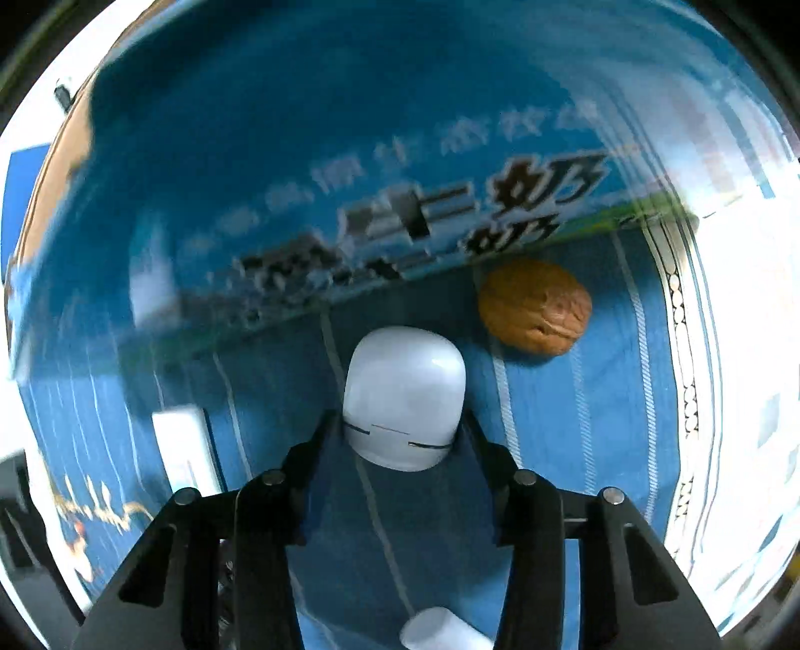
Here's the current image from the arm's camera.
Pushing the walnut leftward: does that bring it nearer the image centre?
yes
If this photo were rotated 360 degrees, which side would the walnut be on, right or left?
right
